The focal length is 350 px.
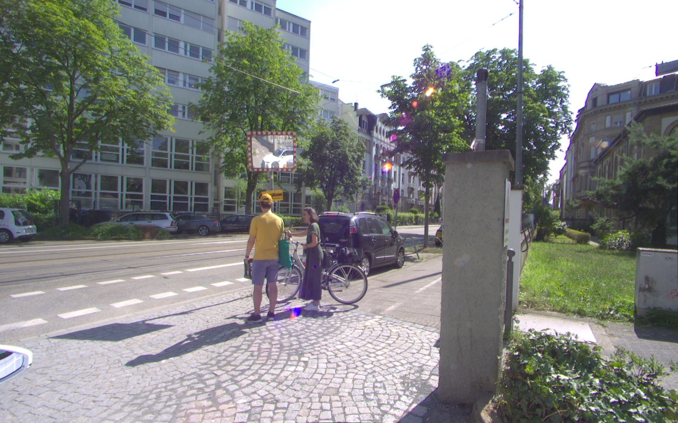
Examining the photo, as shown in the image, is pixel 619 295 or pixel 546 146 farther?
pixel 546 146

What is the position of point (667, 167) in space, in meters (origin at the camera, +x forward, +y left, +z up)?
(14.81, -14.01, 2.06)

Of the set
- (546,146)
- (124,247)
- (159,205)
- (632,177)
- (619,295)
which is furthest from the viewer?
(159,205)

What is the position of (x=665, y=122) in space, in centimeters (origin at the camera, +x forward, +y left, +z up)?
(1975, -1857, 524)

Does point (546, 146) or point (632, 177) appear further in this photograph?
point (546, 146)

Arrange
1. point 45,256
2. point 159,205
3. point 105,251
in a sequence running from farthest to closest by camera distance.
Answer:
point 159,205, point 105,251, point 45,256

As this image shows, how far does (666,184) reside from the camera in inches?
536

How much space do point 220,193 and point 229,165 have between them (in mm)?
6888

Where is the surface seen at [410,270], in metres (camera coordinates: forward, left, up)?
(10.31, -2.13, -1.50)

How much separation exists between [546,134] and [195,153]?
2934 centimetres

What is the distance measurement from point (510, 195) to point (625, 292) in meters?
5.72

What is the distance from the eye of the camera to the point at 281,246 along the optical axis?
5.03 m

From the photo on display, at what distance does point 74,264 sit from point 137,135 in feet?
34.0

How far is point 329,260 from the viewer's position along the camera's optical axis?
5.75 meters

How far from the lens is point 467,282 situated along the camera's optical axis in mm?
8294

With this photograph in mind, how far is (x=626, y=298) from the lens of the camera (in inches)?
228

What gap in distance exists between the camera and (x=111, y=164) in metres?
28.8

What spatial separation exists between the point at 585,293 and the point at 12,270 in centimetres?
1235

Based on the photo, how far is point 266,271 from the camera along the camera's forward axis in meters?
4.99

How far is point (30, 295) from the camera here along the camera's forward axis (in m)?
6.09

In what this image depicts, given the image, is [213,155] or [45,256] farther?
[213,155]

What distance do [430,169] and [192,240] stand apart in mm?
12701

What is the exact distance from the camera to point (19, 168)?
1111 inches
